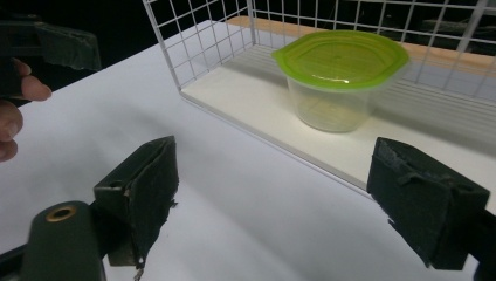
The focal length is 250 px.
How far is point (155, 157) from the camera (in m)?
0.079
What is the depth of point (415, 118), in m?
0.238
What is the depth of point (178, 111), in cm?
33.0
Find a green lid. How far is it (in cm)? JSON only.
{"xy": [338, 60], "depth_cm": 22.8}
